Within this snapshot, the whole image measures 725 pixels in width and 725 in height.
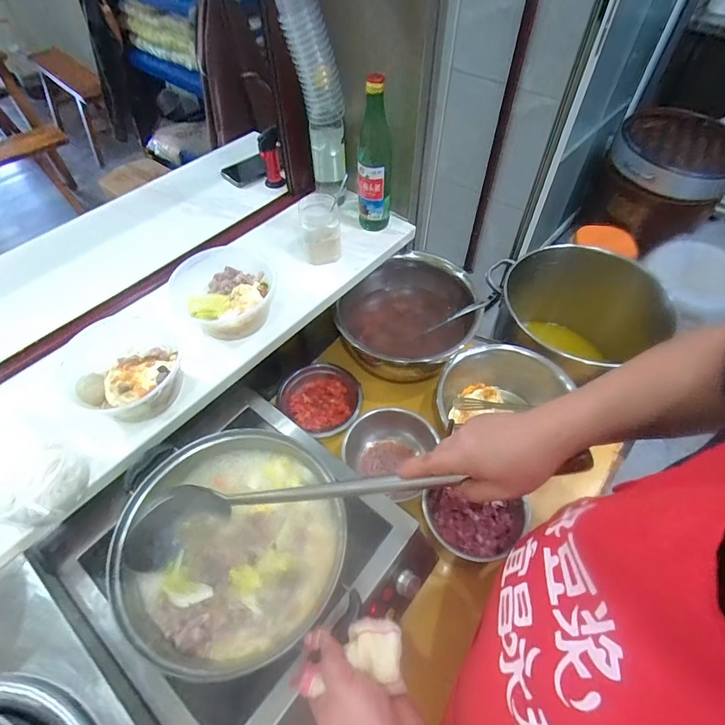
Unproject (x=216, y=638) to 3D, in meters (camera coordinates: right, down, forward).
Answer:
(-0.167, 0.315, 0.483)

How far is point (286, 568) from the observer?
52.1cm

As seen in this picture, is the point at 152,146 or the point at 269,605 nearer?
the point at 269,605

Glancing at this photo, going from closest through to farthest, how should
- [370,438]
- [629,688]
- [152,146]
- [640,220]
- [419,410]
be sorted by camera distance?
1. [629,688]
2. [370,438]
3. [419,410]
4. [640,220]
5. [152,146]

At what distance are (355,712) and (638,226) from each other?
6.933 ft

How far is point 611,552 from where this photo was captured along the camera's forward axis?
26.7 cm

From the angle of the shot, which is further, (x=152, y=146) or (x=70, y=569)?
(x=152, y=146)

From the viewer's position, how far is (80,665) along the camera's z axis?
0.46m

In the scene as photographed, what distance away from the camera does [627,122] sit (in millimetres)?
2202

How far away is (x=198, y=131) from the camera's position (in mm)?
2265

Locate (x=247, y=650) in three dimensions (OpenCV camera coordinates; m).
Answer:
(-0.128, 0.320, 0.471)

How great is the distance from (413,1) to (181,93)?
221.6 cm

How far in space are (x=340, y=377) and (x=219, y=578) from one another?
1.462 ft

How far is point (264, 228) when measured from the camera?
83.3 centimetres

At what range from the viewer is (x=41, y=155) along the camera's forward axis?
2.21m

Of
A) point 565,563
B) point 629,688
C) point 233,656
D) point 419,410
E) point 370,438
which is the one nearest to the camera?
point 629,688

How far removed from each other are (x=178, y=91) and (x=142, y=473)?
8.044 feet

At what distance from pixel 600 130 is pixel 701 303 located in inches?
42.44

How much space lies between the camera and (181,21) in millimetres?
1793

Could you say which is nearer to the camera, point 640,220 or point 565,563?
point 565,563

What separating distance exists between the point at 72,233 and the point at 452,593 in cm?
102.7

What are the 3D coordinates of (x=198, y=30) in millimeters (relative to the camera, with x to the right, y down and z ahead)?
(-574, -1166, 1485)

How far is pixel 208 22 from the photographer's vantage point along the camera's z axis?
1447 mm
